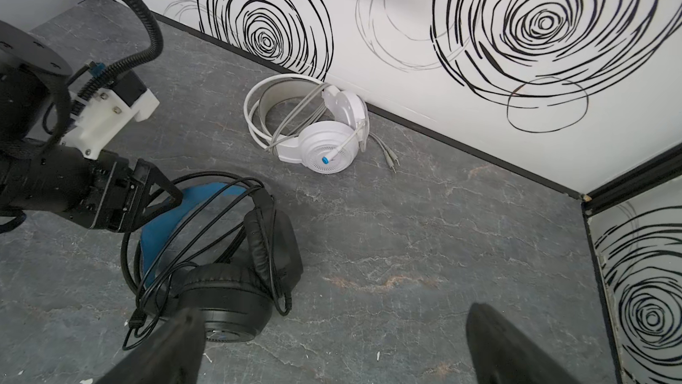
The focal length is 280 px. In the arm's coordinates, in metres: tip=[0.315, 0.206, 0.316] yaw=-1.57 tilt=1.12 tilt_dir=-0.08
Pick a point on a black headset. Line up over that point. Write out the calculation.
Black headset: at (236, 291)
Where the gripper would land: (287, 366)
Gap right in the picture ≈ -0.059 m
Gap up in the picture ≈ 0.050 m
Picture right, in the arm's axes = (cos(yaw), sin(yaw)) = (cos(-1.57), sin(-1.57)) = (0.001, -1.000)
Picture up, in the arm's axes = (-sin(yaw), cos(yaw)) = (1.000, 0.001)
Move = gap right · picture right + gap up · picture up = -0.059 · (0.001, -1.000) + 0.050 · (1.000, 0.001) = (0.050, 0.059) m
Goal = tip + move = (0.315, 0.206) + (0.050, 0.059) = (0.365, 0.265) m
Length of the move = √(0.050² + 0.059²) = 0.077 m
Lined up before the move (within 0.02 m)? 0.077 ≥ 0.02, so no
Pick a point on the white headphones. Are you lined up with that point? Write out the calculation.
White headphones: at (320, 144)
Where the gripper would land: (287, 366)
Gap right in the picture ≈ 0.019 m
Gap up in the picture ≈ 0.249 m
Picture right, in the arm's axes = (cos(yaw), sin(yaw)) = (cos(-1.57), sin(-1.57)) = (0.001, -1.000)
Picture up, in the arm's axes = (-sin(yaw), cos(yaw)) = (1.000, 0.001)
Move = gap right · picture right + gap up · picture up = 0.019 · (0.001, -1.000) + 0.249 · (1.000, 0.001) = (0.249, -0.019) m
Goal = tip + move = (0.315, 0.206) + (0.249, -0.019) = (0.564, 0.187) m
Length of the move = √(0.249² + (-0.019)²) = 0.250 m
Lined up (within 0.02 m)? 0.250 ≥ 0.02, so no
